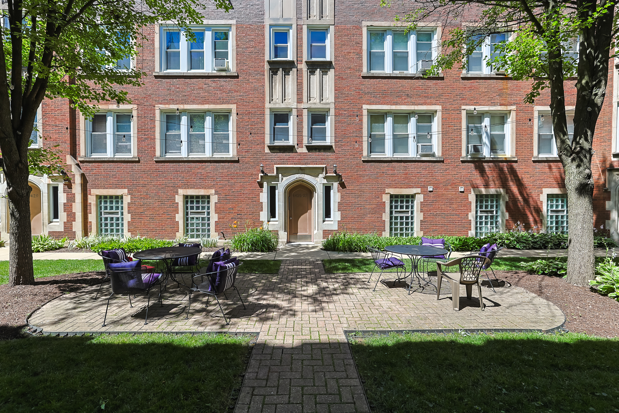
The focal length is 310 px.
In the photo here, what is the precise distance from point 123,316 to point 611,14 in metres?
11.4

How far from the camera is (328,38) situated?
1304 cm

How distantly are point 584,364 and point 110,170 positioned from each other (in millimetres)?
15296

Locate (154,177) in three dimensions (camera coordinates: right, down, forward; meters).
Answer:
(-6.60, -1.23, 12.98)

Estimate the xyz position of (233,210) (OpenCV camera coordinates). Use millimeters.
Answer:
(-3255, 172, 13102)

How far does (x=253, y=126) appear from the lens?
13.0 meters

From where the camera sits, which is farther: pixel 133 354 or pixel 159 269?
pixel 159 269

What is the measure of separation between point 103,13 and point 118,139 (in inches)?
270

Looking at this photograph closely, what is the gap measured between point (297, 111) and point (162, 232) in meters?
7.73

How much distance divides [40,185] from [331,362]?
1505cm

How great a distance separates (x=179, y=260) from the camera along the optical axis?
7781 millimetres

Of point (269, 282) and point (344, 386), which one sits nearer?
point (344, 386)

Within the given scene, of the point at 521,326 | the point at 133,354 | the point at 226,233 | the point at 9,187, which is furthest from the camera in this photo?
the point at 226,233

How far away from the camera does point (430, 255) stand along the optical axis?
261 inches

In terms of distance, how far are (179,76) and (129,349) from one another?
11.9 metres

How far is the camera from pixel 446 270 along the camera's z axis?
8.16 m

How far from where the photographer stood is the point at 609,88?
1248cm

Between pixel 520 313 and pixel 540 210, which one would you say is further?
pixel 540 210

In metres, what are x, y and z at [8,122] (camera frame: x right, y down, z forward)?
(-6.17, -1.72, 6.27)

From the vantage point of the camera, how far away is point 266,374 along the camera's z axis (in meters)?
3.50

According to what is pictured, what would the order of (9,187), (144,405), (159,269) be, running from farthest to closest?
1. (159,269)
2. (9,187)
3. (144,405)

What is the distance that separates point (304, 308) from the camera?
18.7 feet

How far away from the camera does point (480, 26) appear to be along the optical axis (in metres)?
10.1
